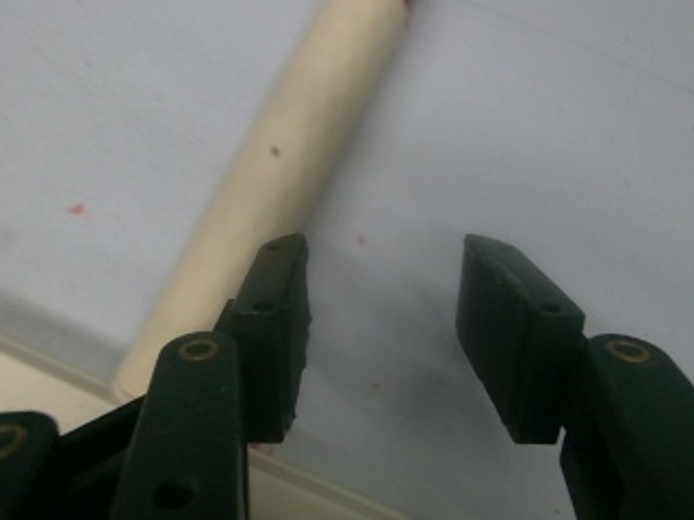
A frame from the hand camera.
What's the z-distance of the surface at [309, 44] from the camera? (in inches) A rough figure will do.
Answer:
Its depth is about 5 inches.
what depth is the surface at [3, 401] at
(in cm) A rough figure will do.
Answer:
It's 11 centimeters away.
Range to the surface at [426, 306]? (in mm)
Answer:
118 millimeters, roughly.
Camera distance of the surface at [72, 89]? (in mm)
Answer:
The camera is 134 millimeters from the surface at [72, 89].
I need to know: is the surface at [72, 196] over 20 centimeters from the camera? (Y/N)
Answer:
N
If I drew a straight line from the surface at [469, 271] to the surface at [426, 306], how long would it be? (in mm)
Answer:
approx 27 millimeters
